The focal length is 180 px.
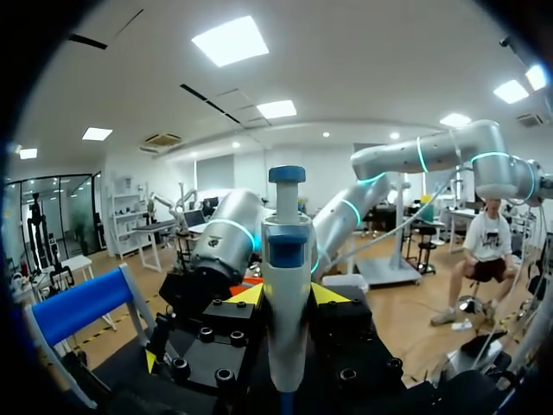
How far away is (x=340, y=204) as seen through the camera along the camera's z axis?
44.3 centimetres

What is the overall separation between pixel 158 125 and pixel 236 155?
3115 millimetres

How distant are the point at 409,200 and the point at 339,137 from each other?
2.918m

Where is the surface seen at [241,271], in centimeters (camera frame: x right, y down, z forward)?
(-6.9, 8.8, 27.5)

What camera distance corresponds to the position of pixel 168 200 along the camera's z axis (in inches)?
95.57

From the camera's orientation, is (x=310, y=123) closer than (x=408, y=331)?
No

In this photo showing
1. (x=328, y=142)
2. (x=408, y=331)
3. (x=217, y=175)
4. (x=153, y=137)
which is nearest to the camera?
(x=408, y=331)

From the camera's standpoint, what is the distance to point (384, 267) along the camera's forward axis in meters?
2.166

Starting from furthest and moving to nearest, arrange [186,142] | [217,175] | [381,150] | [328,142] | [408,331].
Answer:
[217,175]
[328,142]
[186,142]
[408,331]
[381,150]

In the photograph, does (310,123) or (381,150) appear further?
(310,123)

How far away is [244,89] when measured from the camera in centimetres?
204.8

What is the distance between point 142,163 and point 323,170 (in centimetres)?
522.6

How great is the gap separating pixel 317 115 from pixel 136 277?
4398 millimetres

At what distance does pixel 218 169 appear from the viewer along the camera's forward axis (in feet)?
18.570

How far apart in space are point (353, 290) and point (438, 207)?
3825 millimetres

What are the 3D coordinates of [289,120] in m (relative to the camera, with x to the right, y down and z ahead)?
(0.078, -1.973, 3.424)

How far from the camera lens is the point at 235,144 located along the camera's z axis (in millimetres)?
4504

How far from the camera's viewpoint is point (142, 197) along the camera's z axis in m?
3.817

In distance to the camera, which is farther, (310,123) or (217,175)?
(217,175)

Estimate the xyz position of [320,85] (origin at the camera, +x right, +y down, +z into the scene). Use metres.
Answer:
(0.491, -1.805, 2.022)

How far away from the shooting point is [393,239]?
364.1cm

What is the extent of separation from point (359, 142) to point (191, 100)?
4490 millimetres

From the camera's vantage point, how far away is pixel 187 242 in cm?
191.5
